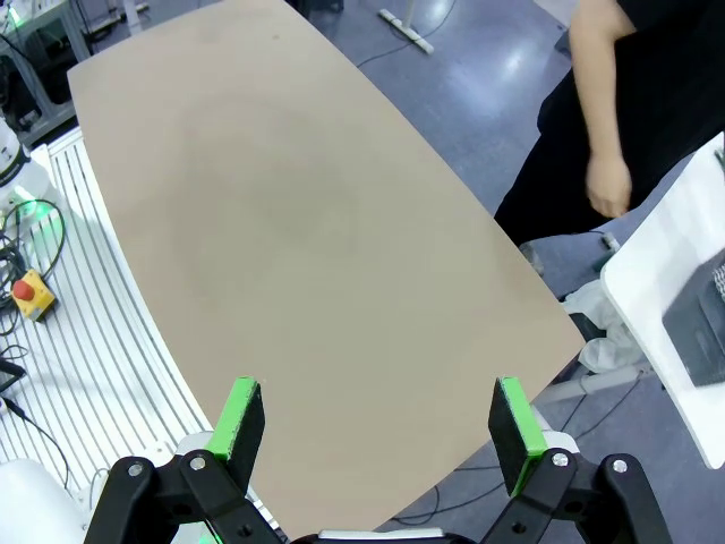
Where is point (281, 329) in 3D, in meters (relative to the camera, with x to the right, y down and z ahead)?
(-0.127, 0.072, 0.611)

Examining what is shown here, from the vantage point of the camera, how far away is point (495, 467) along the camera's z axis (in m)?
1.429

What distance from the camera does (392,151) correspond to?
76.1 centimetres

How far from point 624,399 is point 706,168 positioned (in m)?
1.112

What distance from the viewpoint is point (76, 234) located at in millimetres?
750

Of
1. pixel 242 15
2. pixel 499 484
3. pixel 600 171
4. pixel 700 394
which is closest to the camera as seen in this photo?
pixel 600 171

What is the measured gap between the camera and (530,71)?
91.79 inches

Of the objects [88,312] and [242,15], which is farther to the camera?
[242,15]

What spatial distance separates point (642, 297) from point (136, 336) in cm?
104.2

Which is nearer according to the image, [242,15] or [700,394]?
[700,394]

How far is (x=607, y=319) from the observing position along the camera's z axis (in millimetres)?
1196

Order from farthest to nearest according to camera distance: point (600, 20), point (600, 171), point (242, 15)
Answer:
point (242, 15) > point (600, 171) > point (600, 20)

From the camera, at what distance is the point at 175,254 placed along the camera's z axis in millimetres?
626

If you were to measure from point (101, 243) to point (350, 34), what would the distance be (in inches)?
81.64

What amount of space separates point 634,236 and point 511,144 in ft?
4.565

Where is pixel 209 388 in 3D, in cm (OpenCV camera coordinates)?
(-23.0, 15.7, 56.2)

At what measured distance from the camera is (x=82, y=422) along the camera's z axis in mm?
621

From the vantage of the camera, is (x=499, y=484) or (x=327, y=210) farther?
(x=499, y=484)

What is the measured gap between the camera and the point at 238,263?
637 millimetres

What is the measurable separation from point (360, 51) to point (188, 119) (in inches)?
69.49

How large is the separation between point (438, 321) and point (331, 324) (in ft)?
0.567

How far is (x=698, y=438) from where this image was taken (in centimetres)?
64.3

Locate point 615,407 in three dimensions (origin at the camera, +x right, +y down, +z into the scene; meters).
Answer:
(1.145, 0.574, 1.570)
